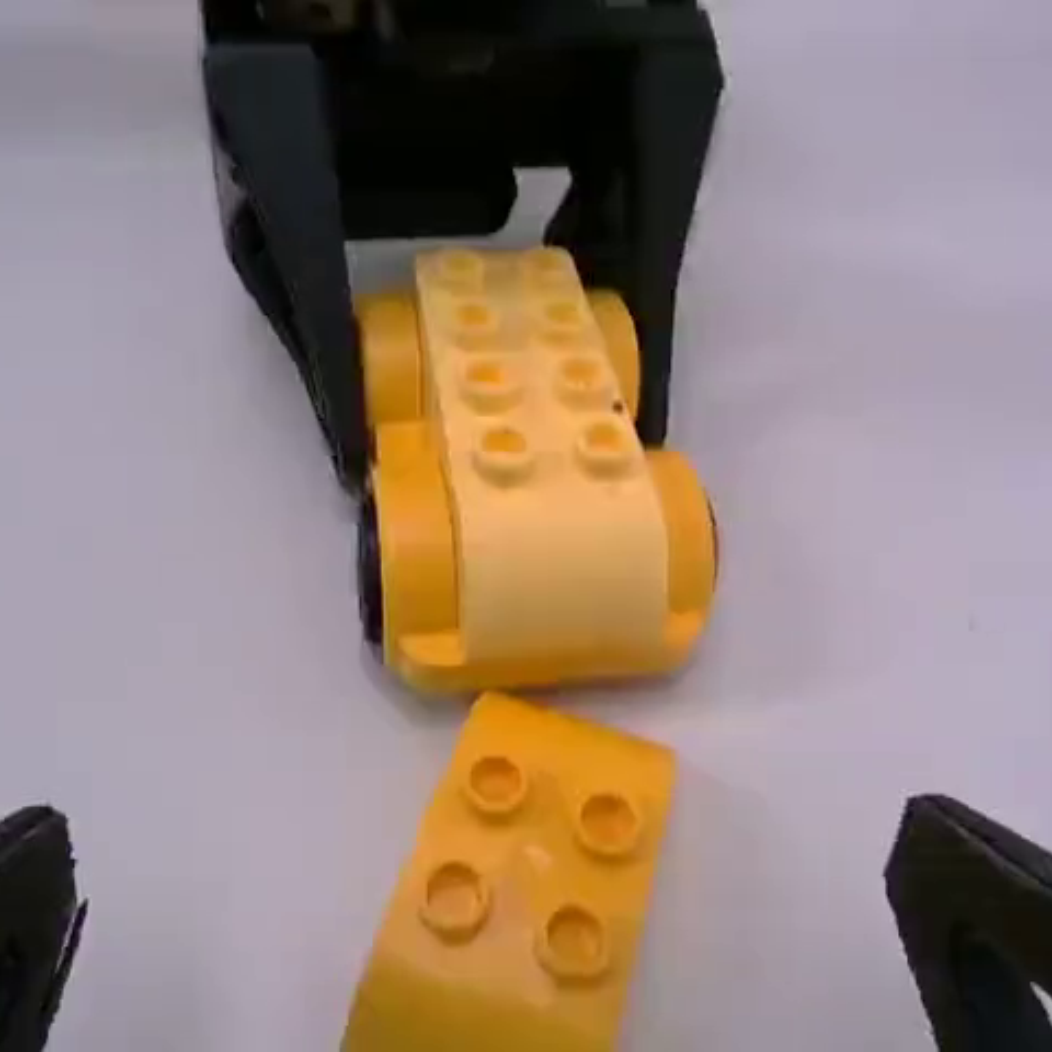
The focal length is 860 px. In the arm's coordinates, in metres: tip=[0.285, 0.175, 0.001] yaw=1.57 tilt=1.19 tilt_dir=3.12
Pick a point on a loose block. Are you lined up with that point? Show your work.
Loose block: pixel (513, 879)
Where the gripper would land if lowered vertically: (481, 927)
Offset right in the picture ≈ 0.004 m
Offset up in the picture ≈ 0.006 m
Picture right, in the arm's axes = (cos(yaw), sin(yaw)) = (cos(1.57), sin(1.57)) = (0.001, 1.000)
Picture up, in the arm's axes = (-sin(yaw), cos(yaw)) = (-1.000, 0.001)
Move = offset right × picture right + offset up × picture up = 0.004 × (0.001, 1.000) + 0.006 × (-1.000, 0.001) = (-0.006, 0.004) m
New position = tip + move = (0.285, 0.175) + (-0.006, 0.004) = (0.279, 0.179) m
Distance to move = √((-0.006)² + 0.004²) = 0.007 m
Lined up (within 0.02 m)? 0.007 < 0.02, so yes
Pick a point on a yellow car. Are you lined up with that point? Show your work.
Yellow car: pixel (557, 612)
Where the gripper would land if lowered vertically: (481, 927)
Offset right in the picture ≈ 0.012 m
Offset up in the picture ≈ 0.045 m
Picture right, in the arm's axes = (cos(yaw), sin(yaw)) = (cos(1.57), sin(1.57)) = (0.001, 1.000)
Picture up, in the arm's axes = (-sin(yaw), cos(yaw)) = (-1.000, 0.001)
Move = offset right × picture right + offset up × picture up = 0.012 × (0.001, 1.000) + 0.045 × (-1.000, 0.001) = (-0.045, 0.012) m
New position = tip + move = (0.285, 0.175) + (-0.045, 0.012) = (0.240, 0.187) m
Distance to move = √((-0.045)² + 0.012²) = 0.047 m
Lined up (within 0.02 m)? 0.047 ≥ 0.02, so no
